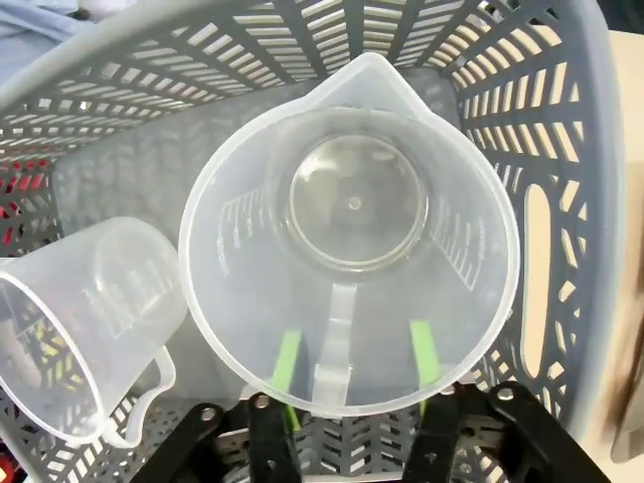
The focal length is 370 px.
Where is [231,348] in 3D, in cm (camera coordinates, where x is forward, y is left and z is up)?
(10.5, 2.8, -3.0)

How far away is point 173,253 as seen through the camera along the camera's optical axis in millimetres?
214

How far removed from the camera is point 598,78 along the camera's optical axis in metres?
0.067

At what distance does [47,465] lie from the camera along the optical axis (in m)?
0.163

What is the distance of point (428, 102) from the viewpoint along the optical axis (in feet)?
0.599

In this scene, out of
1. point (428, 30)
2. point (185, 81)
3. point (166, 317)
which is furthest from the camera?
point (166, 317)

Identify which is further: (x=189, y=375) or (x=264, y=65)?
(x=189, y=375)

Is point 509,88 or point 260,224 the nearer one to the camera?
point 509,88

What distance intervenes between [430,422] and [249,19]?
123 millimetres

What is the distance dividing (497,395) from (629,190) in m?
0.203

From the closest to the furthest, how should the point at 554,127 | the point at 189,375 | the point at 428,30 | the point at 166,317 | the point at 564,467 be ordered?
the point at 564,467, the point at 554,127, the point at 428,30, the point at 166,317, the point at 189,375

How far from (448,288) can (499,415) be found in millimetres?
56

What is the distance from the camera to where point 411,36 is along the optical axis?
0.123 meters

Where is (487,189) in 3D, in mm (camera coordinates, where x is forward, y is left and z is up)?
(89, -43, 15)

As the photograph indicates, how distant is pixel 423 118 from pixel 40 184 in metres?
0.261

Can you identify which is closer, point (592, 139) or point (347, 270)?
point (592, 139)

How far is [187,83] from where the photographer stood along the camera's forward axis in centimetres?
14.1

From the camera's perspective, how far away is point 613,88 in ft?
0.216

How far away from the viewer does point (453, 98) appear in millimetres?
180

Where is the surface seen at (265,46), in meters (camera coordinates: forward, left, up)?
(0.116, 0.022, 0.072)

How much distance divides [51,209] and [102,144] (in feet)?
0.232

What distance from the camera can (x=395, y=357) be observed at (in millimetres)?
121

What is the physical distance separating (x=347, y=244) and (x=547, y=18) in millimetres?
158
